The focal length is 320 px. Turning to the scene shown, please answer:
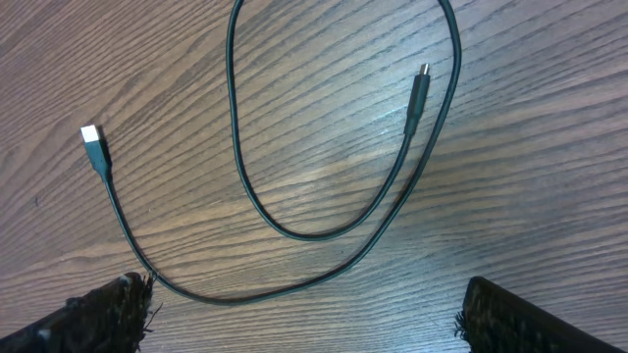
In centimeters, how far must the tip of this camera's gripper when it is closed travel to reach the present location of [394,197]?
12.3

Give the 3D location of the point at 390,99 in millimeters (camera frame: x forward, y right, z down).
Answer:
(195, 48, -46)

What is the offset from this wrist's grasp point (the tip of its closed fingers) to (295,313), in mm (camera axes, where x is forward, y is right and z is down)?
(146, -11, 70)

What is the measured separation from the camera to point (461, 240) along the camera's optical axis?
0.194 meters

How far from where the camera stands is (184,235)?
265mm

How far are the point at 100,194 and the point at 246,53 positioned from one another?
7.64 inches

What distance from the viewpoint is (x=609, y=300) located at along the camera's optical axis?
6.80 inches

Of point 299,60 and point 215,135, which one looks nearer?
point 299,60

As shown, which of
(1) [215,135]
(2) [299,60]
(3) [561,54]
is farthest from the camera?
(1) [215,135]

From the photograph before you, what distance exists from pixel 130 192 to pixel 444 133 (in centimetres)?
25.8

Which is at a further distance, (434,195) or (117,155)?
(117,155)

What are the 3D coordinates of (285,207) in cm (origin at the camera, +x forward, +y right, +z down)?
(23.0, -1.9, 2.4)

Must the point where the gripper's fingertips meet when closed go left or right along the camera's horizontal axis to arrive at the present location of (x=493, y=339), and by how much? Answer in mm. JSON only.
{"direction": "right", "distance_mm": 47}

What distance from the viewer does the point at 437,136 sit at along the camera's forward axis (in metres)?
0.189

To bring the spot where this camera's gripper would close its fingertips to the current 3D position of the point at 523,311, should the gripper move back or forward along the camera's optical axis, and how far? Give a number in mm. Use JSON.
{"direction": "back", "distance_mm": 25}

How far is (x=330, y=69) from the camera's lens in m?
0.205

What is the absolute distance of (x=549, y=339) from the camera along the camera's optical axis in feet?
0.203

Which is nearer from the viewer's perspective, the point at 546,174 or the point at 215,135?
the point at 546,174

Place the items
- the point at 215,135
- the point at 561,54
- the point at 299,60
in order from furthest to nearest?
the point at 215,135 > the point at 299,60 > the point at 561,54

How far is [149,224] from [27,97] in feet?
0.592

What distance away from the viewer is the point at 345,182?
213 mm

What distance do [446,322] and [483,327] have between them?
0.138 m

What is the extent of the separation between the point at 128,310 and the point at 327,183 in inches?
5.93

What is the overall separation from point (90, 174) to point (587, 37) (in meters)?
0.374

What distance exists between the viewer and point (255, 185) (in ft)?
0.773

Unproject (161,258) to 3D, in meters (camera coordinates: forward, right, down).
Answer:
(0.278, -0.131, 0.073)

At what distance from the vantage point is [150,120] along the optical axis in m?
0.259
